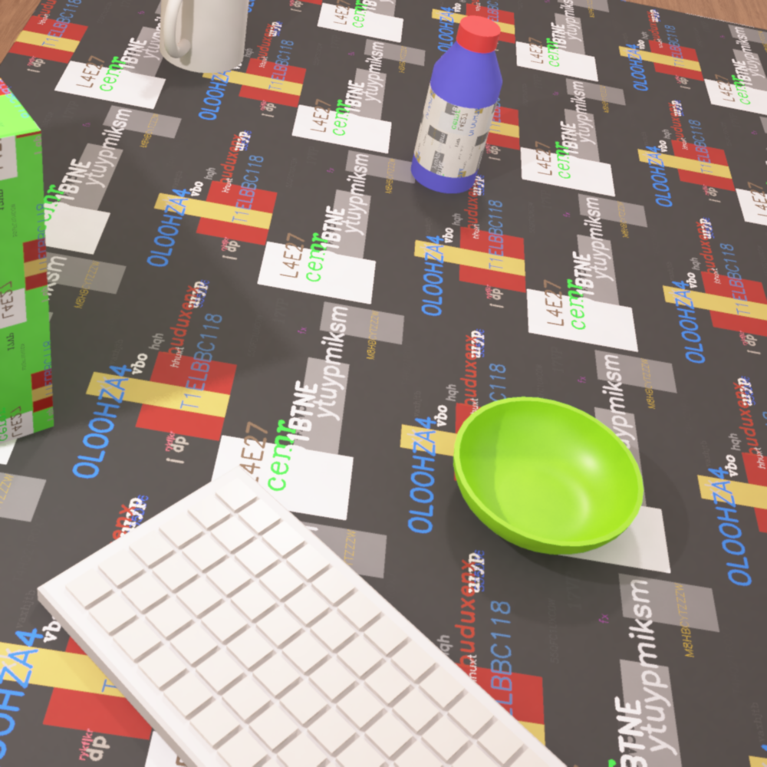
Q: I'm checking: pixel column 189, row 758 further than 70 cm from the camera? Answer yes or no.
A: no
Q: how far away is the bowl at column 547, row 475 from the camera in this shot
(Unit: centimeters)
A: about 67.0 cm
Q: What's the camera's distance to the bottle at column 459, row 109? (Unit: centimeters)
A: about 81.9 cm
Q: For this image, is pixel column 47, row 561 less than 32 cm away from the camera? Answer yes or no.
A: no
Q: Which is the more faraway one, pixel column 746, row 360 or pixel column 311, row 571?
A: pixel column 746, row 360
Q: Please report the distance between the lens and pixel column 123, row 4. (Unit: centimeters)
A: about 99.0 cm
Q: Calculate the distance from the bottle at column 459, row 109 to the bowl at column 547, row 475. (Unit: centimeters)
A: about 30.0 cm
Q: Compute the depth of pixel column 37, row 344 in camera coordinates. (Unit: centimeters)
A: about 58.5 cm
